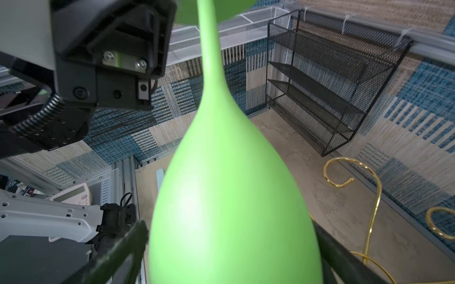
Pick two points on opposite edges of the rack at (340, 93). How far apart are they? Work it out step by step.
Actual size ≈ 35.6 cm
Edges: (267, 35), (374, 102)
Size in pixels = √((374 - 267)² + (102 - 35)²) = 126 px
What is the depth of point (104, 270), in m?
0.064
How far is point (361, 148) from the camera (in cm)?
53.9
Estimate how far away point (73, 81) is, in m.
0.104
